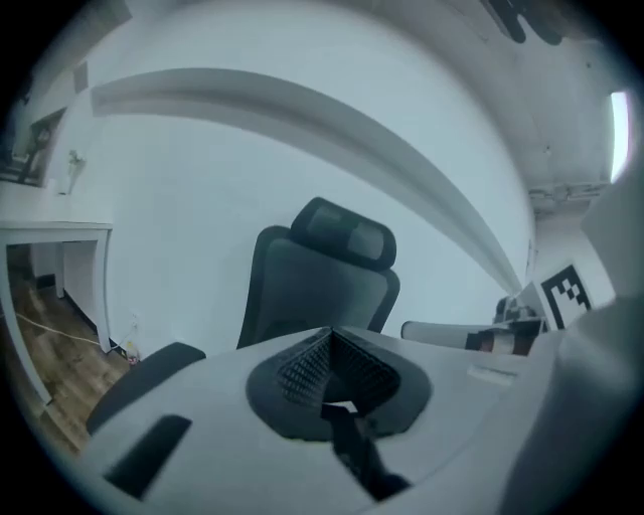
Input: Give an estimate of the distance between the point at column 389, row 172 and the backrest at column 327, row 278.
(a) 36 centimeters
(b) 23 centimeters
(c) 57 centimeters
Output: c
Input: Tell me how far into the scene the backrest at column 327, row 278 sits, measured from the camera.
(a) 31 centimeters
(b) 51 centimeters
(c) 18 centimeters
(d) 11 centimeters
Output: b
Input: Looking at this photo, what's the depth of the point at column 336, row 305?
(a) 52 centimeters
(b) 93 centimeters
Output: a
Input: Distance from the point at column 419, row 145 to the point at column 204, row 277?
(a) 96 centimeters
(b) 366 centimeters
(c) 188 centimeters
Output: a
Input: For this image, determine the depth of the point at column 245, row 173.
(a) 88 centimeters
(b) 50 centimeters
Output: b
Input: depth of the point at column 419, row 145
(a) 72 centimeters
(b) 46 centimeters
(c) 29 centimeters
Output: b
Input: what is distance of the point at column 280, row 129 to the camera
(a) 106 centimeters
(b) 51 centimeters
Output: b
